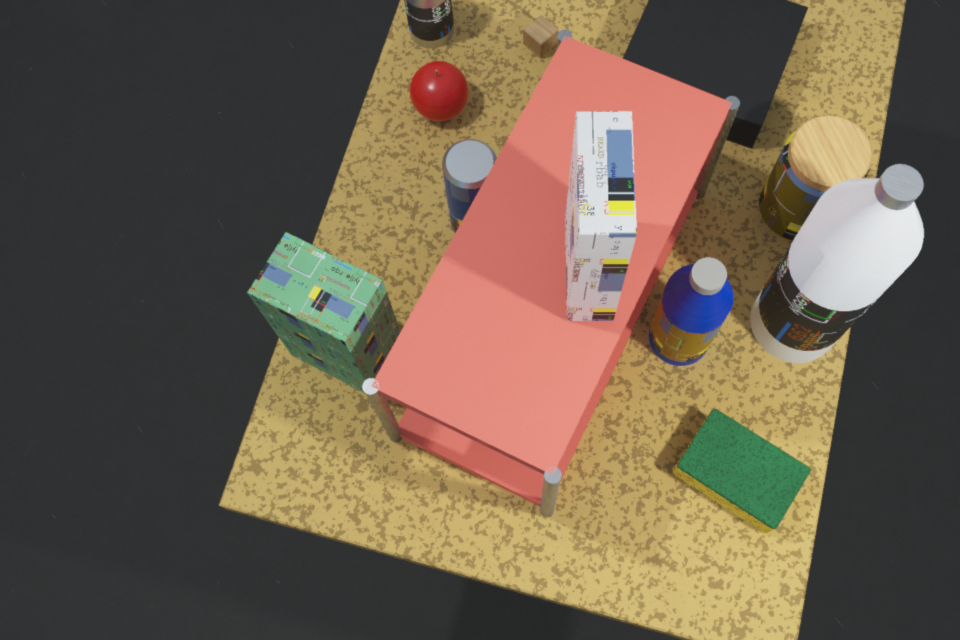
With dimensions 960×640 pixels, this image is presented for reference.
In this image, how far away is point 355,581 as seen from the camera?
163.1 centimetres

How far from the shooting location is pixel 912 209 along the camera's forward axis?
770mm

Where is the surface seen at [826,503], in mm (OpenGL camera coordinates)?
(562, -298, -1645)

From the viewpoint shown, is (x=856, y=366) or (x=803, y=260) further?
(x=856, y=366)

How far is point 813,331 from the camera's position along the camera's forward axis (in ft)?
3.057

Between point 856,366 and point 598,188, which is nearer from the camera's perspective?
point 598,188

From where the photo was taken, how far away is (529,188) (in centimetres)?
89.4

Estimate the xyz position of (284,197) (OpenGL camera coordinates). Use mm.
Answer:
(-359, 225, -1864)

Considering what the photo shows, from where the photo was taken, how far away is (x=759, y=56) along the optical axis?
3.554 ft

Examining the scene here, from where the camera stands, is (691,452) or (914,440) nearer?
(691,452)

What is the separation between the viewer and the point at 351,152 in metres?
1.119

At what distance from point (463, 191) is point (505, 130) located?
0.187 metres

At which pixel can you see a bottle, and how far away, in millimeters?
(691, 312), 902 millimeters

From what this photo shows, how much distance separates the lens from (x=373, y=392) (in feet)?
2.747

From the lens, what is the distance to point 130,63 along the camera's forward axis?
1.972 m

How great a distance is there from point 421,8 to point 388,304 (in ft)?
1.191

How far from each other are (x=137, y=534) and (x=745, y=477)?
110.5 cm

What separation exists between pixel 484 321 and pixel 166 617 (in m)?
1.036
